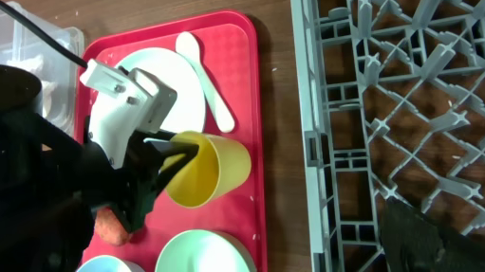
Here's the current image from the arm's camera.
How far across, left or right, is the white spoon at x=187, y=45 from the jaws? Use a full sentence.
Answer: Measured left/right from the fingertips, the white spoon sits 65 mm left.
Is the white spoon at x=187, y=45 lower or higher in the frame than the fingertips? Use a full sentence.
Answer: In the frame, the white spoon at x=187, y=45 appears higher than the fingertips.
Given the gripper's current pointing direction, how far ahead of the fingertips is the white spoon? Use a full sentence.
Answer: The white spoon lies ahead of the gripper tips, along the gripper axis, by 339 mm.
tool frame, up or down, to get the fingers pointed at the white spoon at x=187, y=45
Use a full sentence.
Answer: To aim directly at the white spoon at x=187, y=45, the end effector must shift, in its own frame, down.
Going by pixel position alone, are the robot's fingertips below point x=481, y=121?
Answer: Yes.
